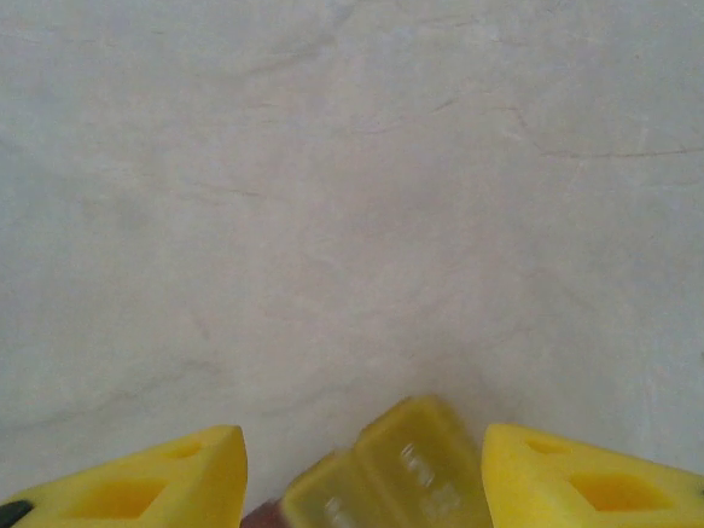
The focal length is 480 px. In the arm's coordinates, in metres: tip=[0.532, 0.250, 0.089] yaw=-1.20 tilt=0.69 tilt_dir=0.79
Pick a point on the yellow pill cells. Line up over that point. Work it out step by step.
Yellow pill cells: at (394, 493)
Where the gripper would land: (415, 417)
Offset right in the image ≈ -0.007 m
Offset up in the image ≈ -0.021 m
Image right, in the arm's axes = (cos(yaw), sin(yaw)) = (cos(-1.20), sin(-1.20)) = (0.362, -0.932)
Image up, in the arm's axes = (-sin(yaw), cos(yaw)) = (0.932, 0.362)
Move = offset right × image right + offset up × image up = -0.007 × (0.362, -0.932) + (-0.021) × (0.932, 0.362) = (-0.022, -0.001) m
Target = tip + move = (0.532, 0.250) + (-0.022, -0.001) = (0.510, 0.249) m
Distance to move = √((-0.022)² + (-0.001)²) = 0.022 m
Lined up already (within 0.02 m)? 0.022 ≥ 0.02, so no
